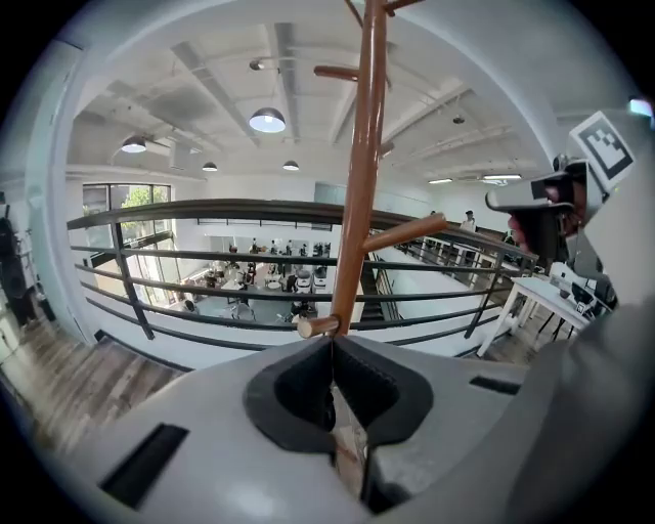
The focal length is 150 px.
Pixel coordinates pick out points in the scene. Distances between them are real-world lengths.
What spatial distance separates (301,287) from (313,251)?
156.5 centimetres

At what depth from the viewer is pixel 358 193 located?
154 mm

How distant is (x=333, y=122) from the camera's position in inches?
142.13

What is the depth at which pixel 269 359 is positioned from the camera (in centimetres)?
7.2

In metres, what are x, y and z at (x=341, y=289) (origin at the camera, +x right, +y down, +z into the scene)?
(0.013, 0.032, 0.176)

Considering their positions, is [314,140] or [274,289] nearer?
[314,140]

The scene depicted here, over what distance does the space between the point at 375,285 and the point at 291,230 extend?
3.861 metres

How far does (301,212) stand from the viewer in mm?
547

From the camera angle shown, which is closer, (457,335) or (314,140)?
(457,335)

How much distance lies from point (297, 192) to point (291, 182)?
1.460ft

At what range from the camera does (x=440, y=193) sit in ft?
18.934

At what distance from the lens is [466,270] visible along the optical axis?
78.3 cm

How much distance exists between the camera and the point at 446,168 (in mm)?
4473

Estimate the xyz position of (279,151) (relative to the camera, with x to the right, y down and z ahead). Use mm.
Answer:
(-1755, -3830, 4638)

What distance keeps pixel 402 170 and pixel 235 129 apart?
6.095 m

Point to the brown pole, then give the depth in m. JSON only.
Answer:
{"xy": [354, 204], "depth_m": 0.158}

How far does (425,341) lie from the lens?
1.172 metres

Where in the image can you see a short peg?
[317,329]

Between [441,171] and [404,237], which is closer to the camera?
[404,237]
